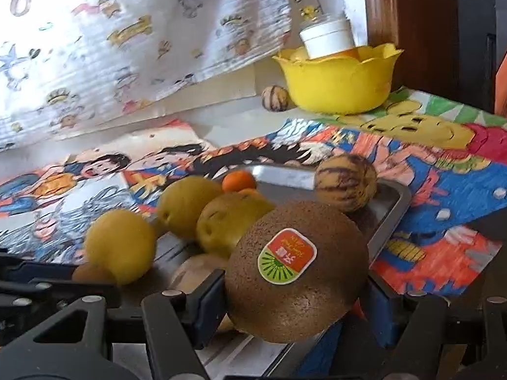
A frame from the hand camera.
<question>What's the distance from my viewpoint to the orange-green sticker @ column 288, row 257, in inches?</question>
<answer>About 4.6 inches.</answer>
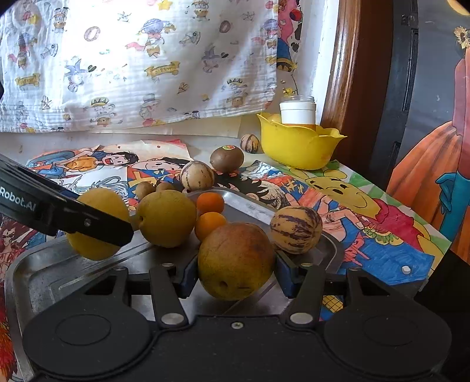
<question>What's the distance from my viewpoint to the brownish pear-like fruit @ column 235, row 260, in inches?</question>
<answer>About 4.4 inches.</answer>
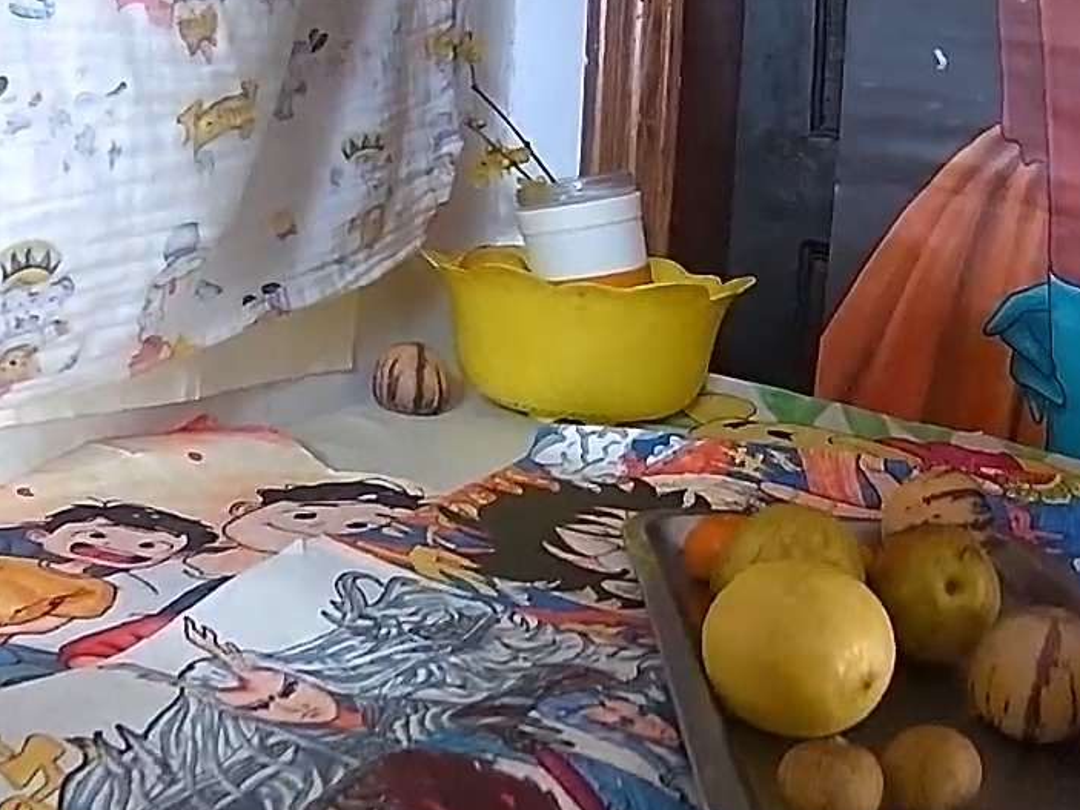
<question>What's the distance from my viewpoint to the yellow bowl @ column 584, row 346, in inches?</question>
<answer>About 27.2 inches.</answer>
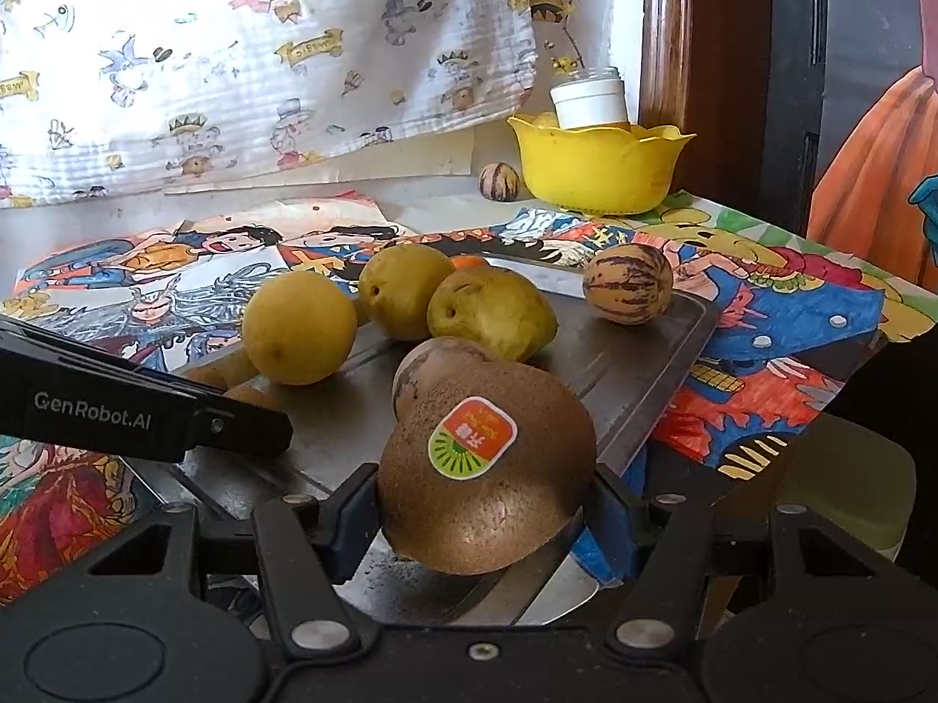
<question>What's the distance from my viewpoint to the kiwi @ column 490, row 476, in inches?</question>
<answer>About 4.5 inches.</answer>
